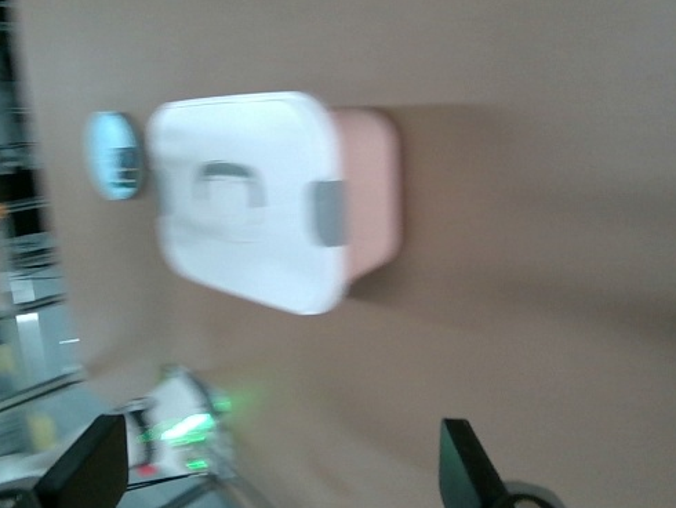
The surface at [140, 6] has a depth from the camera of 93.4 cm.
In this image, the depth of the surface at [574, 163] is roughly 50.6 cm.
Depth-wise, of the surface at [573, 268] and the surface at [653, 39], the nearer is the surface at [653, 39].
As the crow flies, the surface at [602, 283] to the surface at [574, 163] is 11.8 cm.
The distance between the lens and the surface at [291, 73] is 72.2 cm.
